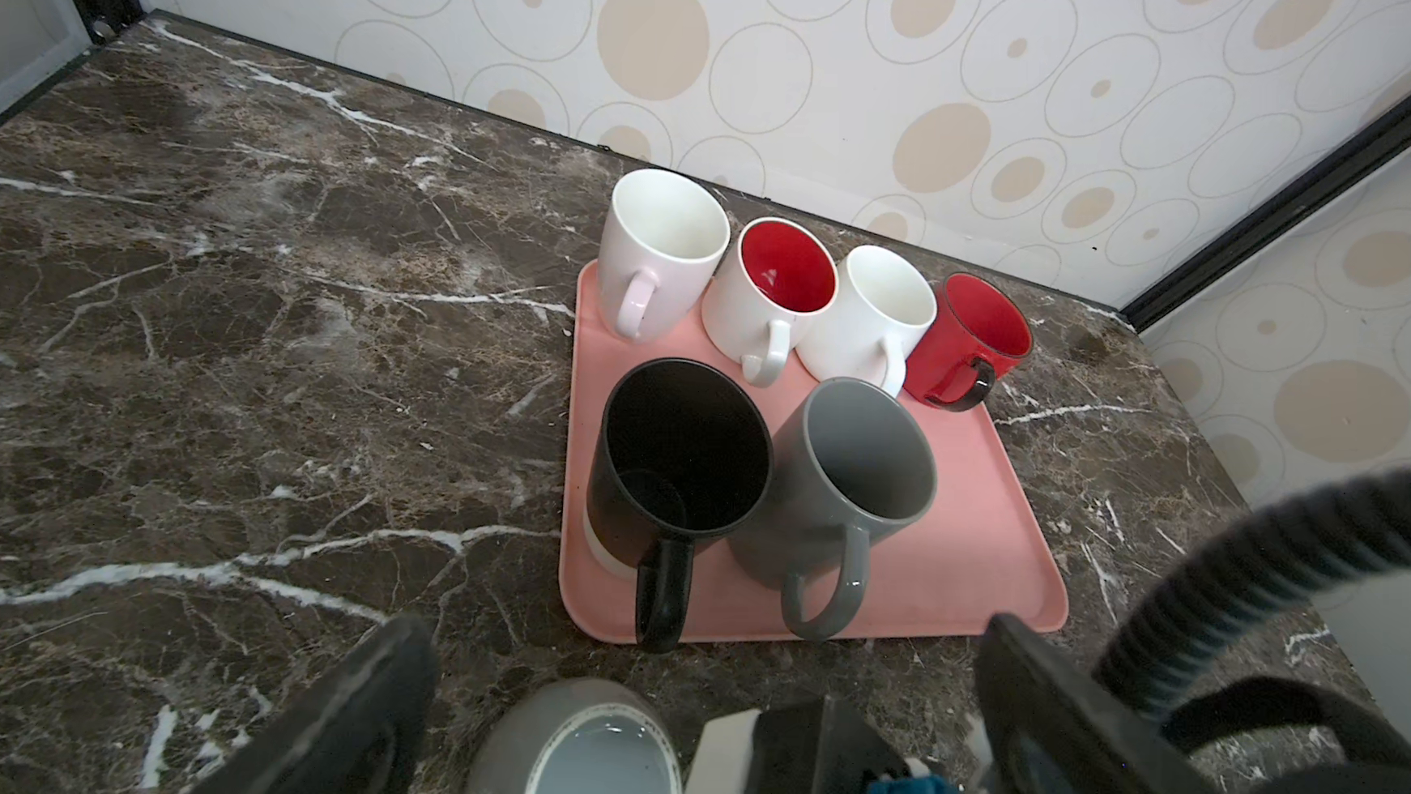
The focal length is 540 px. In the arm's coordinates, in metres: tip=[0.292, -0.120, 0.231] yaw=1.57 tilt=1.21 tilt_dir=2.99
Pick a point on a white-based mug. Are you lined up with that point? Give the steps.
White-based mug: pixel (668, 227)
Spot straight below the gripper: (563, 749)
Offset right in the picture ≈ 0.035 m
Offset up in the picture ≈ 0.294 m
Picture right, in the arm's axes = (cos(yaw), sin(yaw)) = (cos(1.57), sin(1.57)) = (0.001, 1.000)
Picture up, in the arm's axes = (-sin(yaw), cos(yaw)) = (-1.000, 0.001)
Move = offset right * picture right + offset up * picture up = 0.035 * (0.001, 1.000) + 0.294 * (-1.000, 0.001) = (-0.294, 0.035) m
Target = tip + move = (0.292, -0.120) + (-0.294, 0.035) = (-0.002, -0.085) m
Length of the move = sqrt((-0.294)^2 + 0.035^2) = 0.296 m
Lined up (within 0.02 m)? 0.296 >= 0.02, so no
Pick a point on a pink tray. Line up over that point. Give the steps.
Pink tray: pixel (965, 568)
Spot straight below the gripper: (563, 749)
Offset right in the picture ≈ 0.298 m
Offset up in the picture ≈ 0.121 m
Picture right, in the arm's axes = (cos(yaw), sin(yaw)) = (cos(1.57), sin(1.57)) = (0.001, 1.000)
Picture up, in the arm's axes = (-sin(yaw), cos(yaw)) = (-1.000, 0.001)
Move = offset right * picture right + offset up * picture up = 0.298 * (0.001, 1.000) + 0.121 * (-1.000, 0.001) = (-0.121, 0.298) m
Target = tip + move = (0.292, -0.120) + (-0.121, 0.298) = (0.171, 0.178) m
Length of the move = sqrt((-0.121)^2 + 0.298^2) = 0.322 m
Lined up already (within 0.02 m)? 0.322 >= 0.02, so no
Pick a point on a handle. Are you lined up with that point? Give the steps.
Handle: pixel (830, 621)
Spot straight below the gripper: (563, 749)
Offset right in the picture ≈ 0.123 m
Offset up in the picture ≈ 0.053 m
Picture right, in the arm's axes = (cos(yaw), sin(yaw)) = (cos(1.57), sin(1.57)) = (0.001, 1.000)
Picture up, in the arm's axes = (-sin(yaw), cos(yaw)) = (-1.000, 0.001)
Move = offset right * picture right + offset up * picture up = 0.123 * (0.001, 1.000) + 0.053 * (-1.000, 0.001) = (-0.053, 0.123) m
Target = tip + move = (0.292, -0.120) + (-0.053, 0.123) = (0.239, 0.003) m
Length of the move = sqrt((-0.053)^2 + 0.123^2) = 0.134 m
Lined up (within 0.02 m)? 0.134 >= 0.02, so no
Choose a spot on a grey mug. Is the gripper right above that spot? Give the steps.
Grey mug: pixel (873, 439)
Spot straight below the gripper: (563, 749)
Offset right in the picture ≈ 0.162 m
Offset up in the picture ≈ 0.147 m
Picture right, in the arm's axes = (cos(yaw), sin(yaw)) = (cos(1.57), sin(1.57)) = (0.001, 1.000)
Picture up, in the arm's axes = (-sin(yaw), cos(yaw)) = (-1.000, 0.001)
Move = offset right * picture right + offset up * picture up = 0.162 * (0.001, 1.000) + 0.147 * (-1.000, 0.001) = (-0.147, 0.162) m
Target = tip + move = (0.292, -0.120) + (-0.147, 0.162) = (0.145, 0.042) m
Length of the move = sqrt((-0.147)^2 + 0.162^2) = 0.219 m
Lined up (within 0.02 m)? 0.219 >= 0.02, so no
